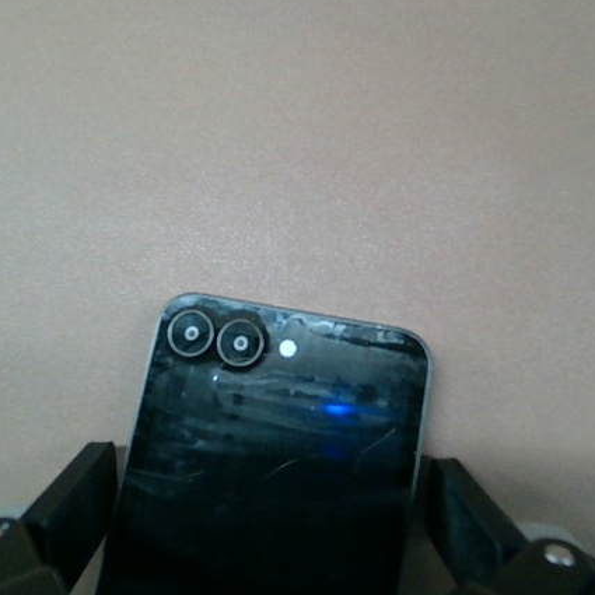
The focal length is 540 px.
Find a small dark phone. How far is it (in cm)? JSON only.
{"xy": [276, 448], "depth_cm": 13.5}
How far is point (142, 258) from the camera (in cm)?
16.3
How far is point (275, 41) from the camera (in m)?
0.17
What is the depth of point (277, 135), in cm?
16.8
